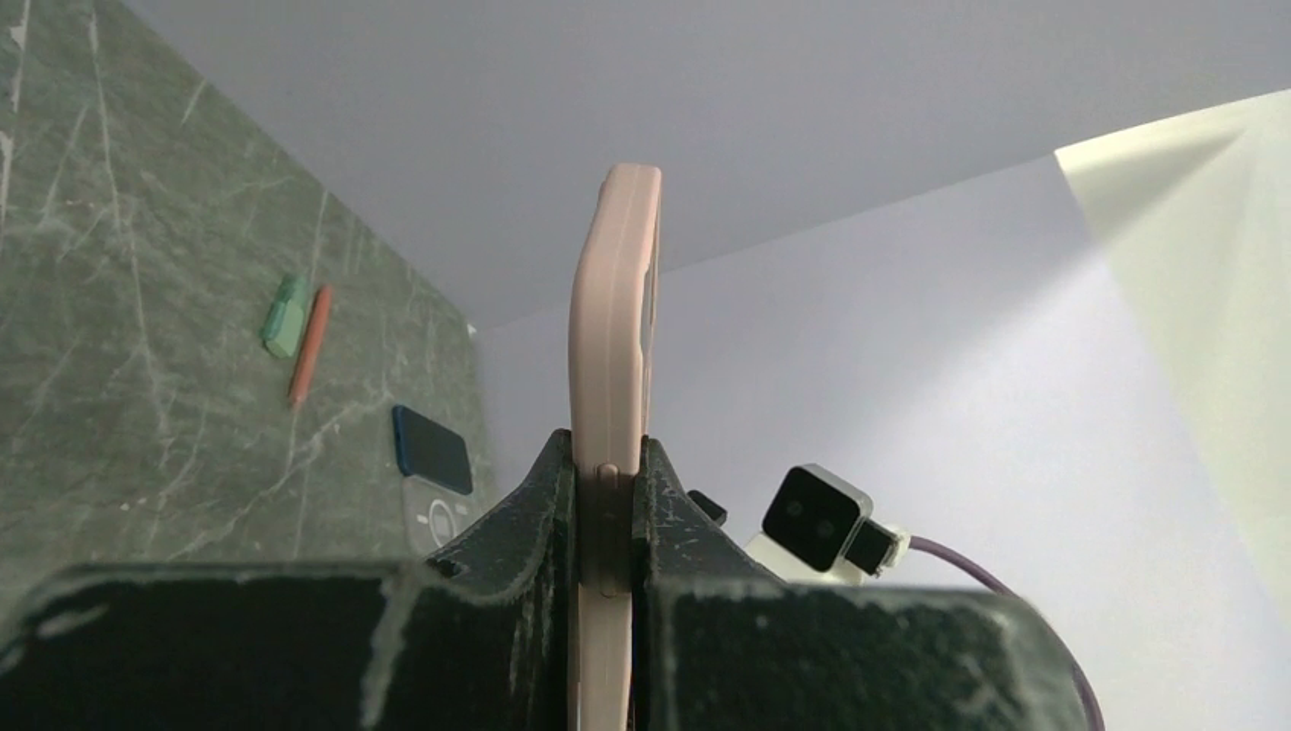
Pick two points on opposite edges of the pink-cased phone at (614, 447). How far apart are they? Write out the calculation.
Physical size ≈ 1.1 cm
Opposite edges: (573, 444), (640, 449)
Size in the image = √((640 − 573)² + (449 − 444)²) = 67 px
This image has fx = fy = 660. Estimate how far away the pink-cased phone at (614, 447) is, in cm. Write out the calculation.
Distance = focal length × physical size ÷ size in the image = 660 × 1.1 ÷ 67 = 10.8 cm
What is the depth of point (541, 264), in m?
0.872
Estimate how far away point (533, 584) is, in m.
0.070
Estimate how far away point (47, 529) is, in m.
0.291
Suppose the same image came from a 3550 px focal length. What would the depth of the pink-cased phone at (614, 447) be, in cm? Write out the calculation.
Distance = focal length × physical size ÷ size in the image = 3550 × 1.1 ÷ 67 = 58.3 cm
